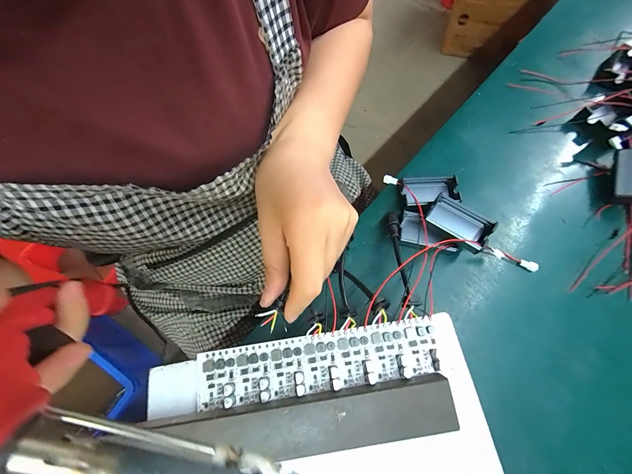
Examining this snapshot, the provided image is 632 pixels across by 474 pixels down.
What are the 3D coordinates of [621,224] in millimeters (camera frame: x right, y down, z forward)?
(282, -11, 249)

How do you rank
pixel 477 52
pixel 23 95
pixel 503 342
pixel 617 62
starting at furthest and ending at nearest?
pixel 477 52 > pixel 617 62 > pixel 503 342 > pixel 23 95

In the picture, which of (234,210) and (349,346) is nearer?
(349,346)

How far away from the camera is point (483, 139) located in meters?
0.286

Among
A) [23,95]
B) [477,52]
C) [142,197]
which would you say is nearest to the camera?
[23,95]

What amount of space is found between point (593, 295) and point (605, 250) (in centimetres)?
4.6

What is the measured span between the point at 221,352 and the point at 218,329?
0.162 meters

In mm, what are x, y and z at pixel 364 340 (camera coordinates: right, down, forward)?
(34, 73, 190)

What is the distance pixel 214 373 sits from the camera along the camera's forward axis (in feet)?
0.618

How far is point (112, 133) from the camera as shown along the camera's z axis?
5.90 inches

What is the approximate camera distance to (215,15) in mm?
143

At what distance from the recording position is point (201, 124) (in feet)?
0.545

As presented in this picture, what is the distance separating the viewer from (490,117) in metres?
0.299

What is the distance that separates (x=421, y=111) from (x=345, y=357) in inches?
54.20

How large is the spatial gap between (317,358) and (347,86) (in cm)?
23.8

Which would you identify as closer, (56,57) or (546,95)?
(56,57)

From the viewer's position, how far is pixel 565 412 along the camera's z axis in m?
0.208

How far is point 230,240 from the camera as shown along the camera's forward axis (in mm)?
302

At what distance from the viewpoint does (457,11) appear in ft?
3.693

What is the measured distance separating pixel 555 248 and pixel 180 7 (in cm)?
33.3

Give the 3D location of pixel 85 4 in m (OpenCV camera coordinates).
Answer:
(-0.108, -0.109, 0.127)

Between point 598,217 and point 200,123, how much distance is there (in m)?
0.348
